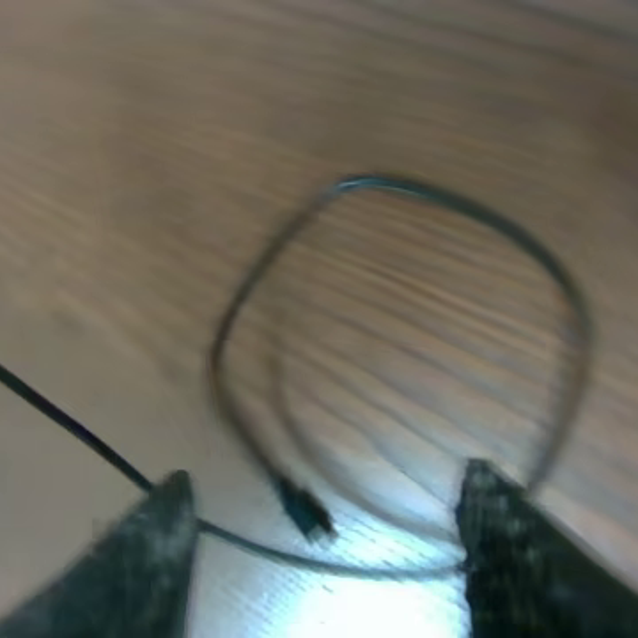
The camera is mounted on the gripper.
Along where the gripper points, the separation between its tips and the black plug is 133 mm.
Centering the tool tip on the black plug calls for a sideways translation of 5 mm to the left.
